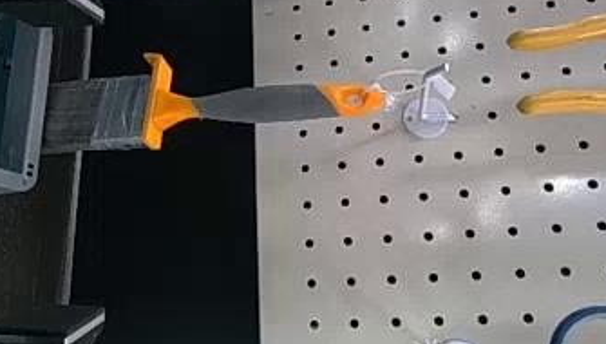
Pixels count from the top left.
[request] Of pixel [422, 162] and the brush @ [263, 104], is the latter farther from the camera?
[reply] No.
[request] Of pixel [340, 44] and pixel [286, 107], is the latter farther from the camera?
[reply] No.
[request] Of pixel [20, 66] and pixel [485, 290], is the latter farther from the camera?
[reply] Yes.
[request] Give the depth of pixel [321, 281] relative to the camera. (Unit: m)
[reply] 0.318
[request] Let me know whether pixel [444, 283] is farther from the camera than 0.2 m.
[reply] Yes.
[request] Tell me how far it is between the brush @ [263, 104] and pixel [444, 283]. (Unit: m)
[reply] 0.197
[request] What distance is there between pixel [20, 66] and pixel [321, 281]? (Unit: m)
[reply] 0.268
